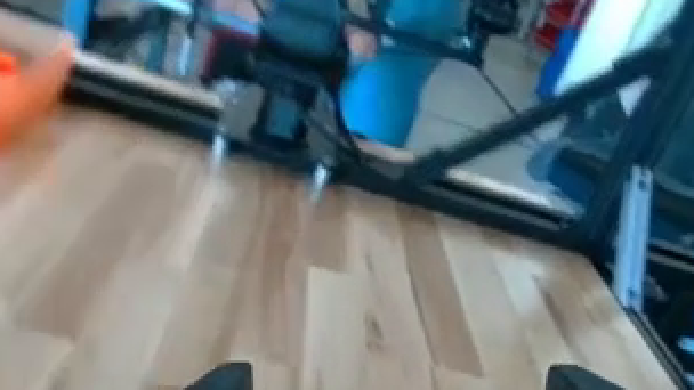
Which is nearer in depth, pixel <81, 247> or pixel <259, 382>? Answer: Measured from the camera, the closer of pixel <81, 247> and pixel <259, 382> is pixel <259, 382>.
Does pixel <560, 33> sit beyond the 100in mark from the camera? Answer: Yes.
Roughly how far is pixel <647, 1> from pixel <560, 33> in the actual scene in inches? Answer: The Euclidean distance from pixel <647, 1> to pixel <560, 33> measures 39.6in.
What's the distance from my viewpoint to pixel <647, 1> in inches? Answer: Measured from the camera, pixel <647, 1> is 156.4in away.
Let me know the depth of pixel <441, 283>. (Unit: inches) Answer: The scene depth at pixel <441, 283> is 24.9in.
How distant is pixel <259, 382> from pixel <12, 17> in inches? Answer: As the crow flies, pixel <12, 17> to pixel <259, 382> is 19.4in.
